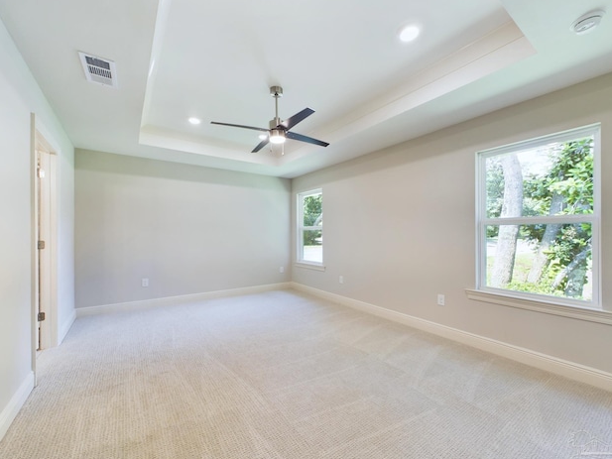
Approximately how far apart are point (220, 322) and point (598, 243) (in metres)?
3.99

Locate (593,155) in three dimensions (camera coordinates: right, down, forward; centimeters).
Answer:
(240, -62, 229)

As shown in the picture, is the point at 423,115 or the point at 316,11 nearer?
the point at 316,11

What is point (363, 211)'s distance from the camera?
4344 millimetres

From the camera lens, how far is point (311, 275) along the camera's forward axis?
5473mm

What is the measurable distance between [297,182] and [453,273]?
12.0ft

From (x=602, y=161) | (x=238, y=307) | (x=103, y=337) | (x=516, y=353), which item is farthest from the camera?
(x=238, y=307)

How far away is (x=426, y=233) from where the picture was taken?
346cm

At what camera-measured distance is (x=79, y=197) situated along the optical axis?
4010 millimetres

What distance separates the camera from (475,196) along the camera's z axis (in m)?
2.99

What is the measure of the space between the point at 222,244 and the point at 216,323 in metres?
1.84

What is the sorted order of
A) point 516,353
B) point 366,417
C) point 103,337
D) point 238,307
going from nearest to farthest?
point 366,417
point 516,353
point 103,337
point 238,307

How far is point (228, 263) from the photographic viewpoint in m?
5.26

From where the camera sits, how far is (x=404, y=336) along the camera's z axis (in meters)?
3.24

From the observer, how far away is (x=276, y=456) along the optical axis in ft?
4.98

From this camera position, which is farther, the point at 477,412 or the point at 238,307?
the point at 238,307

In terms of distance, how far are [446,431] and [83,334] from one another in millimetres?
3848

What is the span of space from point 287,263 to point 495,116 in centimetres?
441

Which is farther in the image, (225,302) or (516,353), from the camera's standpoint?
(225,302)

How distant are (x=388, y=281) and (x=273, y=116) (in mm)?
2724

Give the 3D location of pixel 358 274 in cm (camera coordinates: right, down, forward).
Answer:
(84, 71, 442)

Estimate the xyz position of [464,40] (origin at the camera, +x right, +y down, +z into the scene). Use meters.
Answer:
(1.24, -1.48, 2.14)

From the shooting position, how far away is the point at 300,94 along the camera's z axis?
2.93 metres
